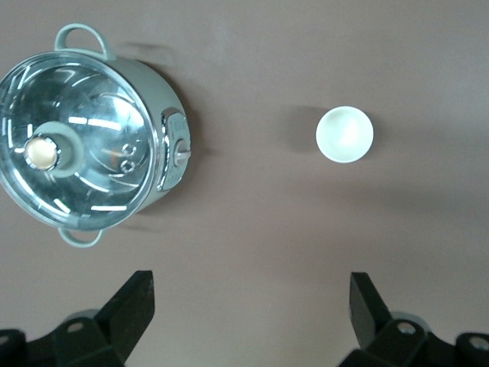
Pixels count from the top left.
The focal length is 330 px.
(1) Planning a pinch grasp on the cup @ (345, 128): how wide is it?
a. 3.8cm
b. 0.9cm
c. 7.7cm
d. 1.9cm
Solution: c
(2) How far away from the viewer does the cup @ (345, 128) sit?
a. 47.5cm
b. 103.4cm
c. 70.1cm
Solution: a
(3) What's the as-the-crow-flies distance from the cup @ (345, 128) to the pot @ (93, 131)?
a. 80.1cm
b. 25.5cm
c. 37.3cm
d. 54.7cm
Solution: c
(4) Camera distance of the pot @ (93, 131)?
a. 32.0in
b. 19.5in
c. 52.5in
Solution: b
